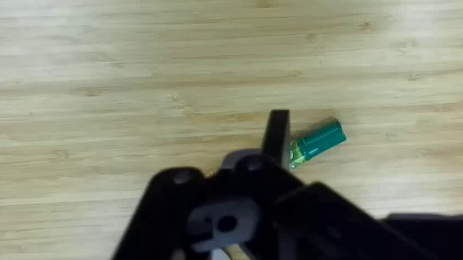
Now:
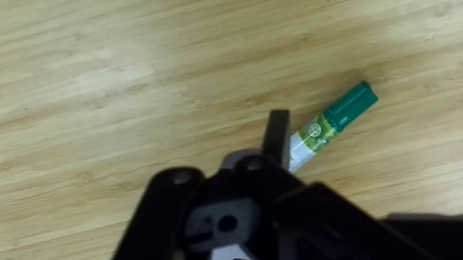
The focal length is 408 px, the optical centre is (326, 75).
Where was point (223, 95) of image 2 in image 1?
[210, 107]
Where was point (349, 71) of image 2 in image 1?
[326, 109]
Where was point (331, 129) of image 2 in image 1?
[301, 157]
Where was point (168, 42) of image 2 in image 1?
[172, 51]
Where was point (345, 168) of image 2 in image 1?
hidden
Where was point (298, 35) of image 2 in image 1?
[289, 71]
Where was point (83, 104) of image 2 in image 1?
[76, 89]
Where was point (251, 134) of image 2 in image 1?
[228, 146]
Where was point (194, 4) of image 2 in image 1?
[204, 24]
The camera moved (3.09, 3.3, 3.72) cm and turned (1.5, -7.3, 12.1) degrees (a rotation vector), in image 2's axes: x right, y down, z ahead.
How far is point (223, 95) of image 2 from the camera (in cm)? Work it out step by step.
Same point in image 1: (210, 107)
Lens distortion: small
With the camera's turn undone = (210, 107) rotated by (-1.5, 7.3, -12.1) degrees = (274, 134)
Disparity in x = 274 − 223 = 51 px
Pixels from centre = 274 − 326 = -52 px
Depth = (focal length × move right − pixels from centre × move ahead) / disparity = (408 × 3.09 − (-52) × 3.72) / 51 = (1260.72 − (-193.44)) / 51 = 1454.16 / 51 = 28.5 cm
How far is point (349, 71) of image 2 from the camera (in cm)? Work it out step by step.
Same point in image 1: (326, 109)
Lens distortion: small
With the camera's turn undone = (326, 109) rotated by (-1.5, 7.3, -12.1) degrees = (386, 114)
Disparity in y = 114 − 71 = 43 px
Pixels from centre = 114 − 75 = 39 px
Depth = (focal length × move down − pixels from centre × move ahead) / disparity = (408 × 3.3 − 39 × 3.72) / 43 = (1346.4 − 145.08) / 43 = 1201.32 / 43 = 27.9 cm
